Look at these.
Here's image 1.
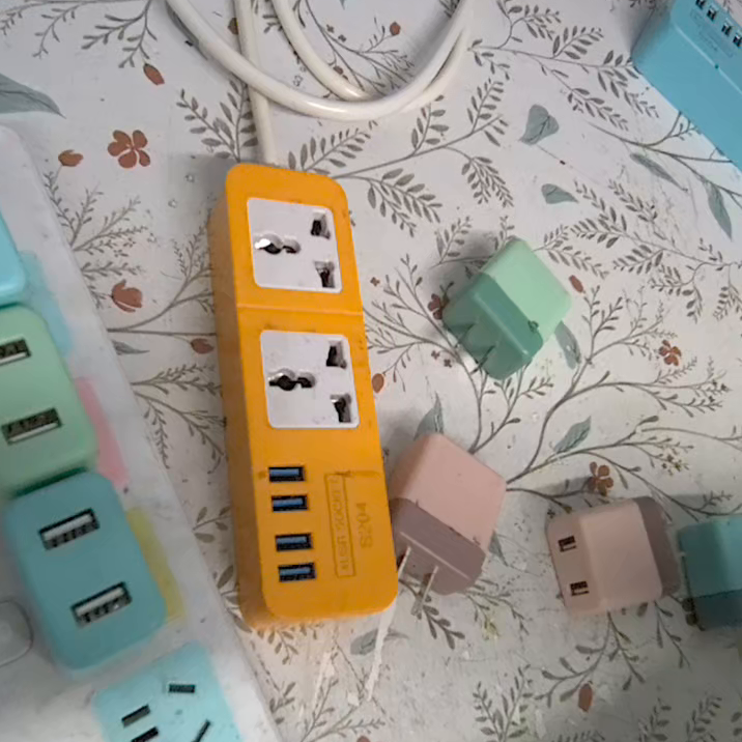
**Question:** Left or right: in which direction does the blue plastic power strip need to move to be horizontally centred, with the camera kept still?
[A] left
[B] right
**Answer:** A

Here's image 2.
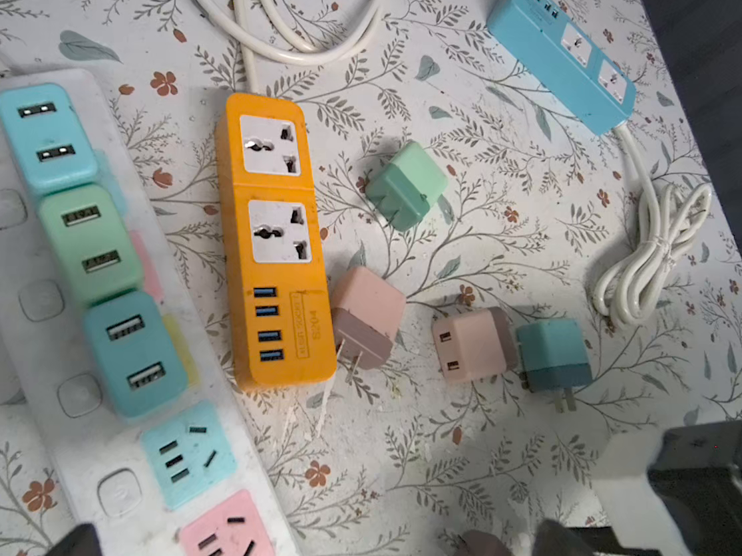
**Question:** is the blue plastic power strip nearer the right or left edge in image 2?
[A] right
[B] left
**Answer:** A

